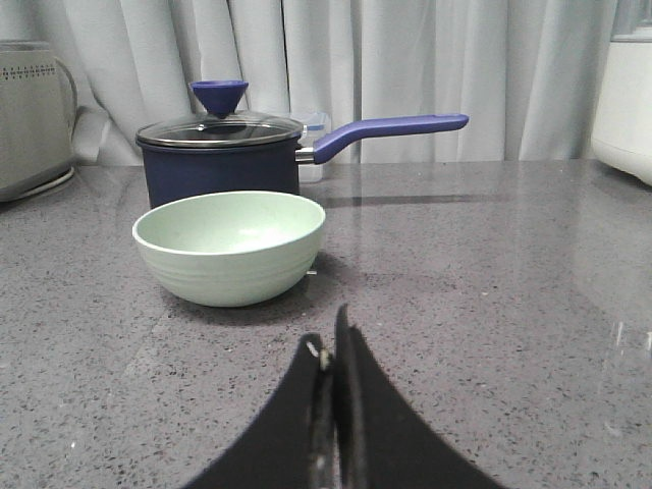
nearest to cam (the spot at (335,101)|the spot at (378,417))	The spot at (378,417).
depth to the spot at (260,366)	27.9 cm.
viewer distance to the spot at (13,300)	37.1 cm.
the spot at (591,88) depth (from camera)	70.1 cm.
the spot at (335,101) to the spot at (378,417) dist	70.5 cm.
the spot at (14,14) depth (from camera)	70.6 cm.
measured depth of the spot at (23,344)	31.2 cm.
